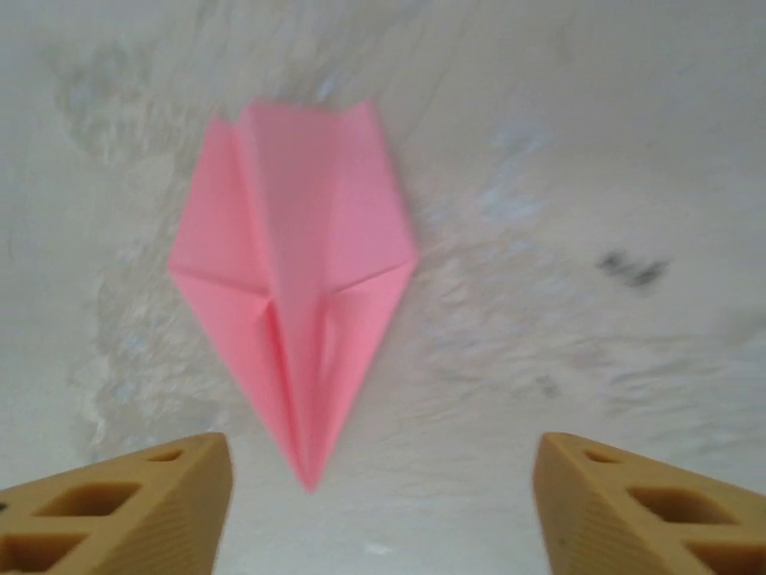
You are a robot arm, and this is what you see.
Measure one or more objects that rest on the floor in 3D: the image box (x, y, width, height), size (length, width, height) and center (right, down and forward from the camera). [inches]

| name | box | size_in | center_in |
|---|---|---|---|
| pink paper airplane | [169, 102, 248, 389] | [8.1, 4.9, 0.8] | [-1.8, -0.2, 10.0] |

